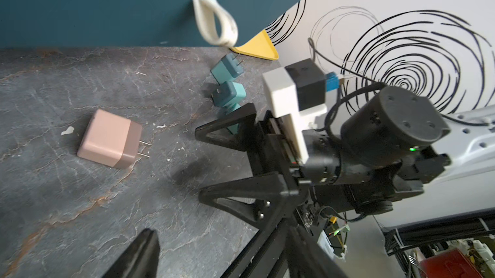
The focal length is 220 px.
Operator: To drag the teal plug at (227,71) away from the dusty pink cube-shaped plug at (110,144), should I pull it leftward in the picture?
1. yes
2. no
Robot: 2
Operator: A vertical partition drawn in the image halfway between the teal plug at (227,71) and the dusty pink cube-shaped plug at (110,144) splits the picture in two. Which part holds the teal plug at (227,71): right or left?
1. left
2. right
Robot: 2
